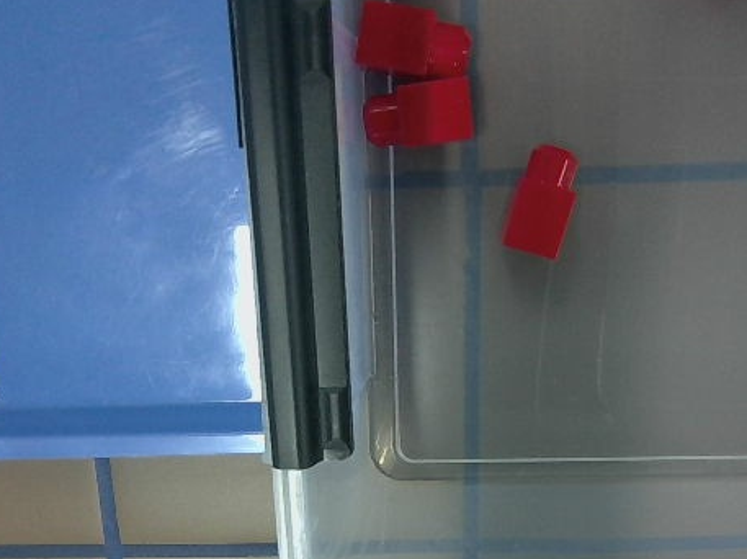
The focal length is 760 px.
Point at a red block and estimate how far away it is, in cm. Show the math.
Position in the image: (545, 203)
Edge pixels: (529, 251), (560, 150)
Size in the image = sqrt((560 - 529)^2 + (251 - 150)^2) = 106 px
True size ≈ 5.5 cm
Distance from the camera = focal length * true size / size in the image = 760 * 5.5 / 106 = 39.4 cm
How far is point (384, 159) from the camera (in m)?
0.43
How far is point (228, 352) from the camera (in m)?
0.47
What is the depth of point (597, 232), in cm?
44.1
